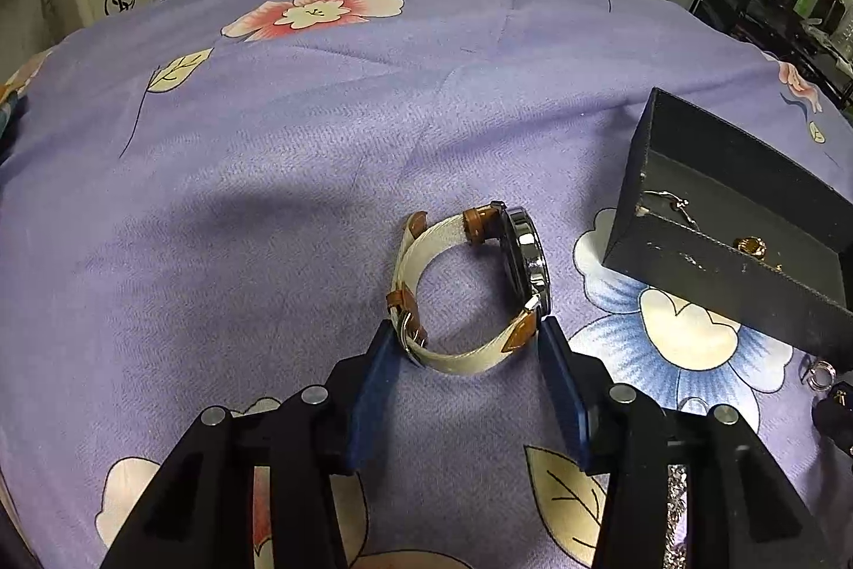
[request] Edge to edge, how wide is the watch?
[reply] 2.2 inches
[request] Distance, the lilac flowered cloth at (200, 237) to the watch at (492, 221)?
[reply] 5.1 inches
